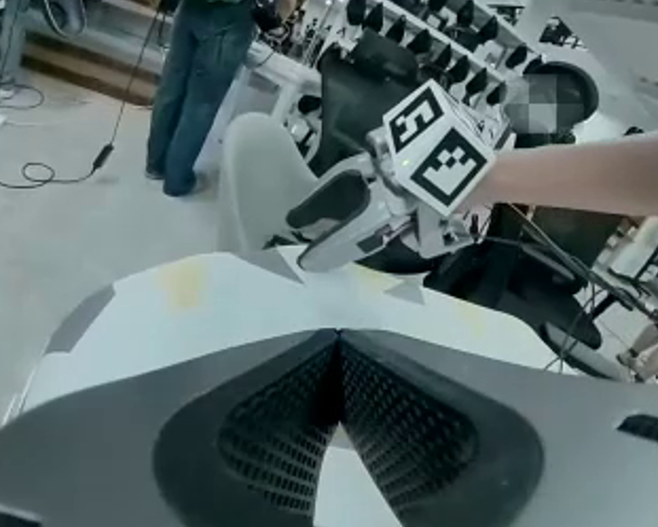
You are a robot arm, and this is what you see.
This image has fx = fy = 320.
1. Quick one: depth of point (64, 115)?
around 140 centimetres
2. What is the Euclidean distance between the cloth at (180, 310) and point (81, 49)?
around 267 centimetres
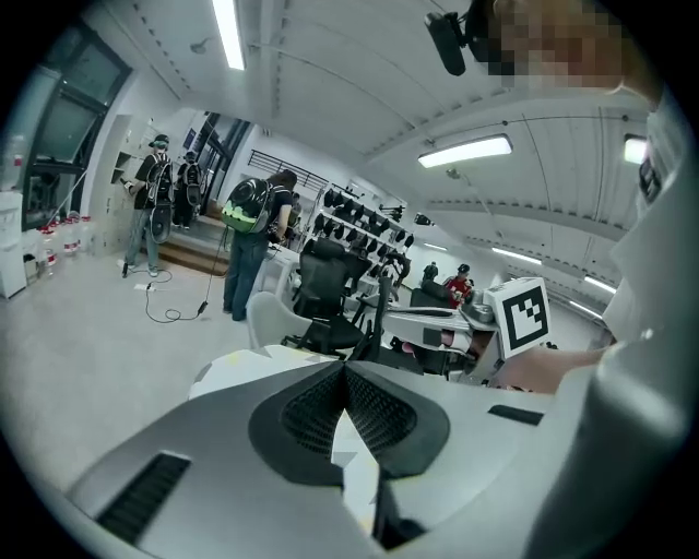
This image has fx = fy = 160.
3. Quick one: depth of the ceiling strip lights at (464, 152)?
around 122 centimetres
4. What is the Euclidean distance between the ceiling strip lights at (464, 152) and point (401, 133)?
around 100 centimetres
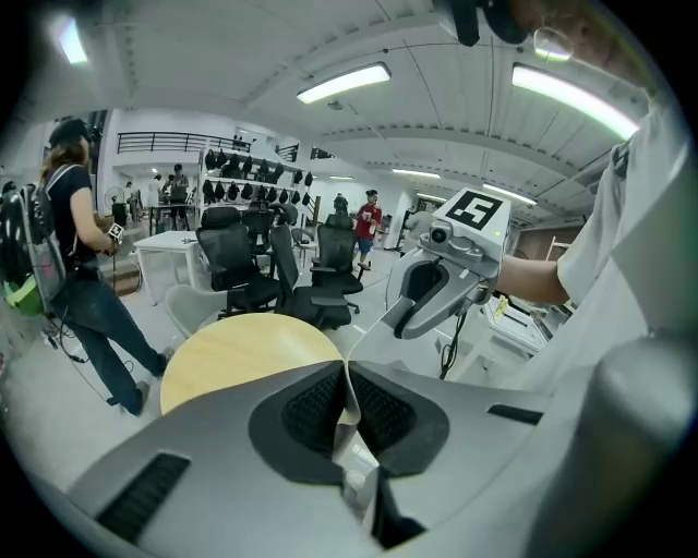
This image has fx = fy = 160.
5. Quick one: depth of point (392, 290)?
around 17 centimetres
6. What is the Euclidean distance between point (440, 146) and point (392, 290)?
around 402 centimetres
